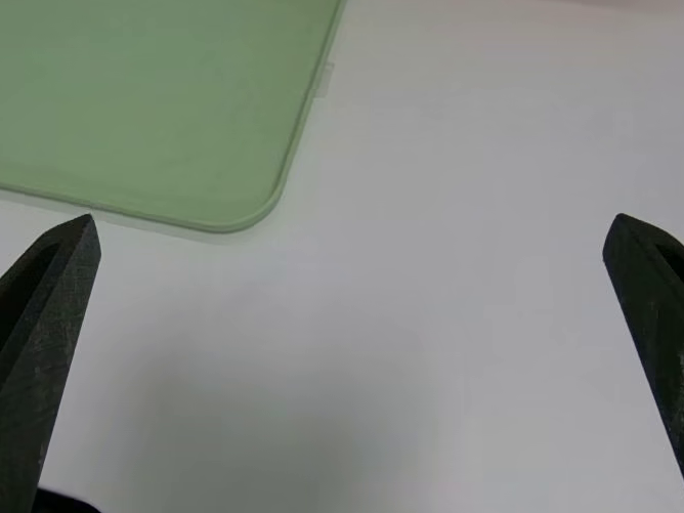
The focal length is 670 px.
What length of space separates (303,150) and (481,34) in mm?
144

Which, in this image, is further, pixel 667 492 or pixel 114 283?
pixel 114 283

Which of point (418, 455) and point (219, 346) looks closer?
point (418, 455)

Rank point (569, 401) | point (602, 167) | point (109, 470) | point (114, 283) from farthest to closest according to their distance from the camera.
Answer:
point (602, 167)
point (114, 283)
point (569, 401)
point (109, 470)

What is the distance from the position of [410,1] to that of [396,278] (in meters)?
0.205

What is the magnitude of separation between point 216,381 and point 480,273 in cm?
14.5

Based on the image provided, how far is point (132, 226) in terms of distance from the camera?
35.8 cm

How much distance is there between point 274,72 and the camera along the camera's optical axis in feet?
1.352

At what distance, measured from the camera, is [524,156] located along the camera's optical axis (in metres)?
0.385

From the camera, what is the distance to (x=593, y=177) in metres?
0.379

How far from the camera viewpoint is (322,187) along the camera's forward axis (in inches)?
14.65

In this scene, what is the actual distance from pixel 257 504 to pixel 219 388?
5.7cm

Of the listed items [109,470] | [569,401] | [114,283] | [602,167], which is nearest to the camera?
[109,470]

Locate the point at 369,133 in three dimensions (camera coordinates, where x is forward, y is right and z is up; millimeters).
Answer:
(391, 15, 72)

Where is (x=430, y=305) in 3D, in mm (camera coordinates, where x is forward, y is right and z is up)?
(339, 44, -25)

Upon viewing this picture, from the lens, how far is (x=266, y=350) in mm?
326

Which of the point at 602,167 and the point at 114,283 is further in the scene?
the point at 602,167

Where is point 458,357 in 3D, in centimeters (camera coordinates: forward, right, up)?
(32.6, 5.6, -4.9)

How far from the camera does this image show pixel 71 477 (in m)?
0.294

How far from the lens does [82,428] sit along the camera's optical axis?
30.5cm

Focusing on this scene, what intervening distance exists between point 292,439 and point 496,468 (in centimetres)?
9.2

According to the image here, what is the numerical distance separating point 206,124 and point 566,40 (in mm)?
232

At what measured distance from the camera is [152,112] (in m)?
0.395
